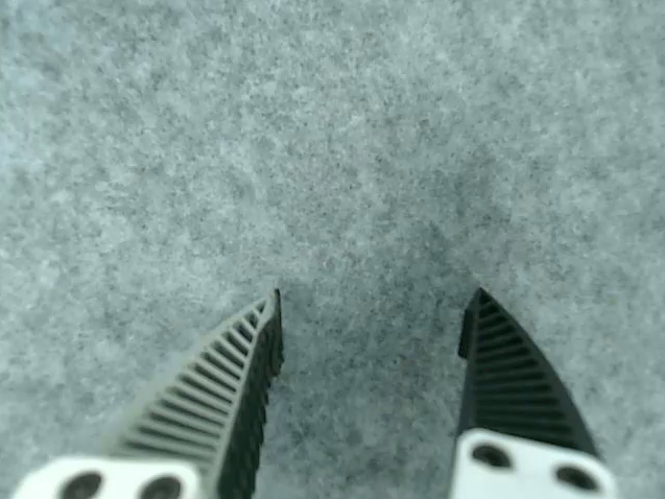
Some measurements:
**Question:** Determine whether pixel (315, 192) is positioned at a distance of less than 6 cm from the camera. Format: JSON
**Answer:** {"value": false}

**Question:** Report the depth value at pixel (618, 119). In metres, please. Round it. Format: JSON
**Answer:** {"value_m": 0.13}

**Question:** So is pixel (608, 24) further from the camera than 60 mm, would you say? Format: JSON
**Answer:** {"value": true}

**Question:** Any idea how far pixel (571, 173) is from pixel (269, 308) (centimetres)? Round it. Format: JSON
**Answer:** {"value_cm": 9}

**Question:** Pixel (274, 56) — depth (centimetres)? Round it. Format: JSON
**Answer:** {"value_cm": 11}

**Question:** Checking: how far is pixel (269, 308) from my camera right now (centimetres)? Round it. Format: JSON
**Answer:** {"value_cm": 11}

